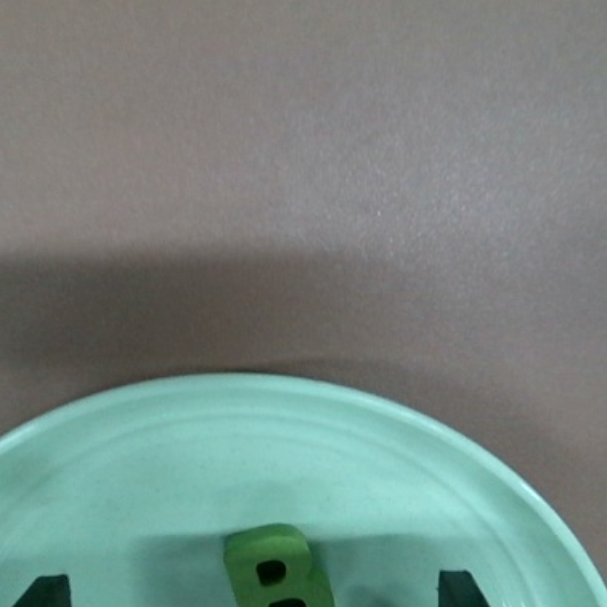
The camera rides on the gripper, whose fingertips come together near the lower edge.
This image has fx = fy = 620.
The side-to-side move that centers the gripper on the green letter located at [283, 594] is 0.3 inches right.
